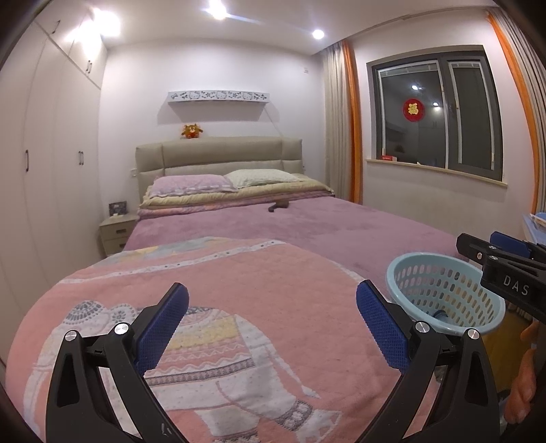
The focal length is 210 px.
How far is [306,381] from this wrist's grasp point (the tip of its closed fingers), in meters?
0.109

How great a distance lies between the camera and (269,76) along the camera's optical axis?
212.3 centimetres

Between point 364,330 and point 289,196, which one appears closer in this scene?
point 364,330

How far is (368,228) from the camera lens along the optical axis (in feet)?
3.486

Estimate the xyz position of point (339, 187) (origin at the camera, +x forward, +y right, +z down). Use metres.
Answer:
(2.500, 0.817, -0.481)

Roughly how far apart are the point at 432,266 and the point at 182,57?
2.749 meters

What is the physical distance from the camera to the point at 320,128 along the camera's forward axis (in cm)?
261.4

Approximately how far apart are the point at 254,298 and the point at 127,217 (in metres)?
2.013

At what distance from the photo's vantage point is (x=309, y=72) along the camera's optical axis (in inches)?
91.51

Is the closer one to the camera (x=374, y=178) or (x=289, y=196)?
(x=289, y=196)

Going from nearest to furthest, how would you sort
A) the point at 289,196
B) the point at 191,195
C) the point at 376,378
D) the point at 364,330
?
the point at 376,378, the point at 364,330, the point at 191,195, the point at 289,196

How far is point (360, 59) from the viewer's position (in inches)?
70.15

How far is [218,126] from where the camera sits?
208.2 cm

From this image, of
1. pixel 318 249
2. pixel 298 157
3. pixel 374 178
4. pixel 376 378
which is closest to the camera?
pixel 376 378

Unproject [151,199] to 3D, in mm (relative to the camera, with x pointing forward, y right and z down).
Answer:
(1354, -904, -195)

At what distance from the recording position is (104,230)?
1.510 metres

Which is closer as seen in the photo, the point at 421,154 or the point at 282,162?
the point at 421,154

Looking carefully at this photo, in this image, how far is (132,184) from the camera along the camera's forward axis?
183.3 cm

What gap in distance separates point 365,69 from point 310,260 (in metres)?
2.601

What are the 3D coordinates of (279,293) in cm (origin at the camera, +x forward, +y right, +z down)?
(26.9, 0.8, 9.0)

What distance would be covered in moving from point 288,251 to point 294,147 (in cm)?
223.7

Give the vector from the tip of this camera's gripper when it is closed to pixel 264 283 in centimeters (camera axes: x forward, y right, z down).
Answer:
(15.9, -1.2, 4.7)

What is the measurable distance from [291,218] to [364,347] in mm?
1091

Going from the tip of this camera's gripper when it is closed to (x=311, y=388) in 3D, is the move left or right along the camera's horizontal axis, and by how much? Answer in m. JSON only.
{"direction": "right", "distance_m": 0.033}

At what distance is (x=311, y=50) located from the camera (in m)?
2.088

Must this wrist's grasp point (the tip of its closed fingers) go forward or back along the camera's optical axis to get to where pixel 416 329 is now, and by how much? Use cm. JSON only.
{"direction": "back", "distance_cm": 7.2}

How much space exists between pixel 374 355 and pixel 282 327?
107 millimetres
